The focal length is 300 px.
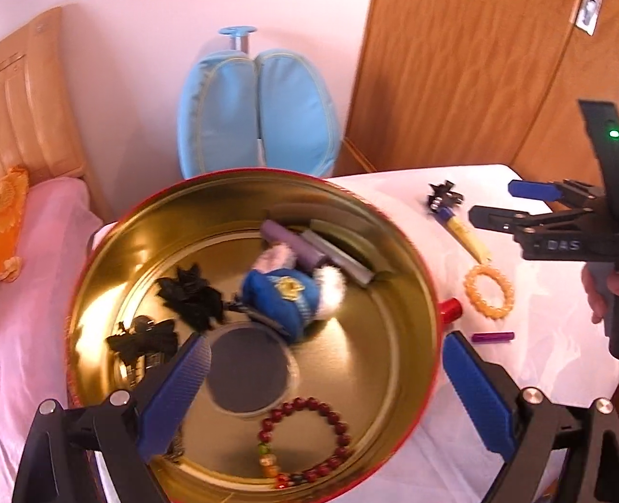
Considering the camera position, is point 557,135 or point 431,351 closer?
point 431,351

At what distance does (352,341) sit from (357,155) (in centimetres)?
104.8

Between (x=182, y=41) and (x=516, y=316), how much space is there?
109.4 centimetres

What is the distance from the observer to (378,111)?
3.208 feet

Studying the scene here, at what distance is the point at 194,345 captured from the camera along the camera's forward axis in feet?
0.329

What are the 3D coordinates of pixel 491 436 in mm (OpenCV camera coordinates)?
(54, 56, 63)

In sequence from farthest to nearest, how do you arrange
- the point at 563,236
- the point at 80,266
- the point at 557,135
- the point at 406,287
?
the point at 80,266, the point at 557,135, the point at 406,287, the point at 563,236

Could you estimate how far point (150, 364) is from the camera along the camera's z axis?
182 millimetres

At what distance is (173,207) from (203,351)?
0.611 feet

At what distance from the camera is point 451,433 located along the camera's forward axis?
0.208m

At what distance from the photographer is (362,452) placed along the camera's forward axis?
0.182 metres

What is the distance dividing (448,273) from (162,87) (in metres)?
1.014

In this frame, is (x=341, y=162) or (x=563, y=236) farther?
(x=341, y=162)

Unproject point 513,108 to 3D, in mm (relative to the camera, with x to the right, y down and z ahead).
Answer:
(452, -327, 486)

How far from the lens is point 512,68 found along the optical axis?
443 mm

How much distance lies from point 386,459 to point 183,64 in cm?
108.3

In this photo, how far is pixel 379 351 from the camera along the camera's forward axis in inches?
9.61

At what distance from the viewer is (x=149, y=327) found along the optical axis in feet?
0.647

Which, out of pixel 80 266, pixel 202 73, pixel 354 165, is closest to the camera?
pixel 202 73

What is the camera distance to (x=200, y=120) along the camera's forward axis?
0.600 metres

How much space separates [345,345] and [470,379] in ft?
0.563

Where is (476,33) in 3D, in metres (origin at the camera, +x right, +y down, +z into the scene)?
(0.397, -0.538, 0.481)

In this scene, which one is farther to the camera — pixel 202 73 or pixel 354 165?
pixel 354 165
